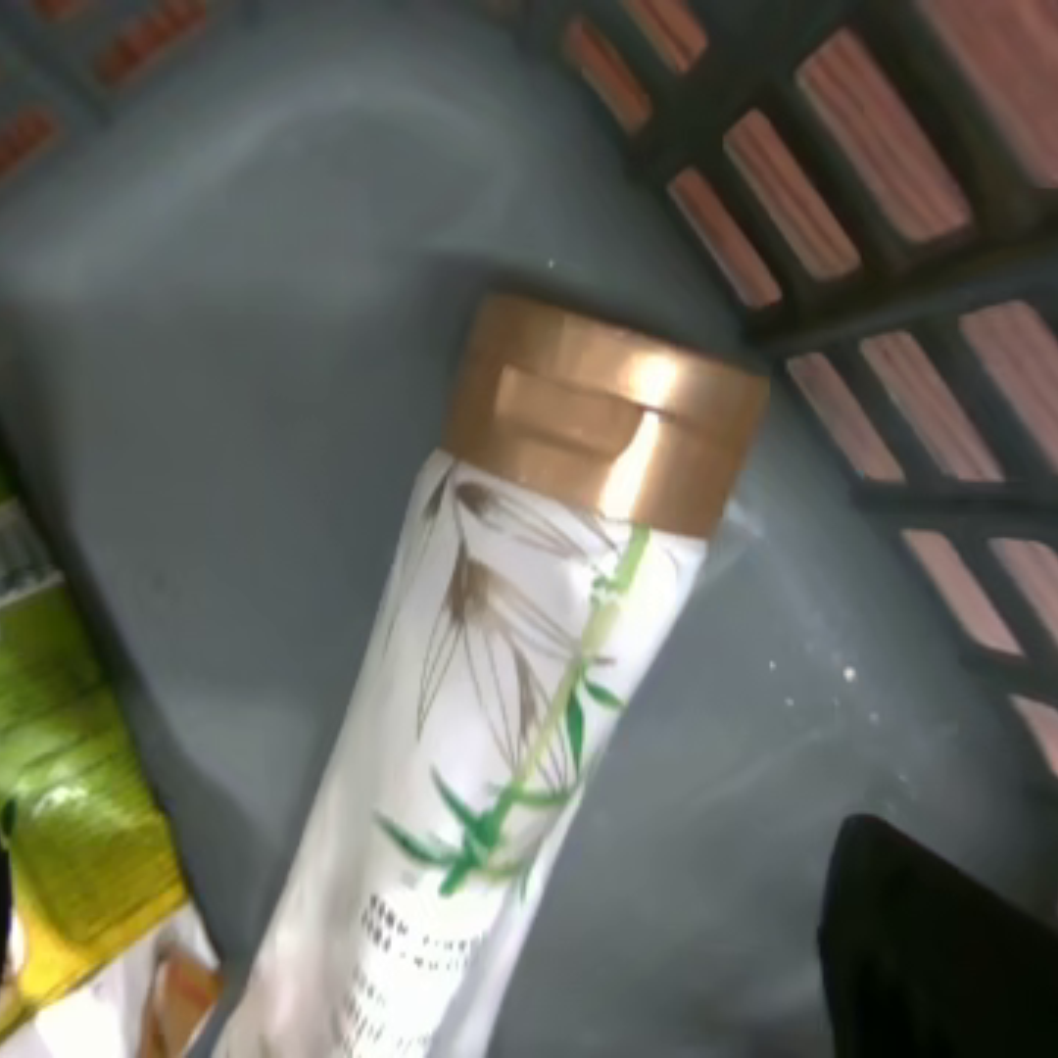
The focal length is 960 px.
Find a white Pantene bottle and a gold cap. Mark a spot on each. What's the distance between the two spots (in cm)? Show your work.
White Pantene bottle: pixel (574, 489), depth ≈ 13.5 cm
Gold cap: pixel (612, 421), depth ≈ 13.3 cm
Gap in the image plane ≈ 1.1 cm
Depth gap = 13.5 − 13.3 = 0.2 cm
Total distance = √(gap in the image plane² + depth gap²) = √(1.1² + 0.2²) = 1.1 cm
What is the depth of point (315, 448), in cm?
18.6
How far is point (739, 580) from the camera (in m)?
0.186
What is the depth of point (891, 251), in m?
0.118
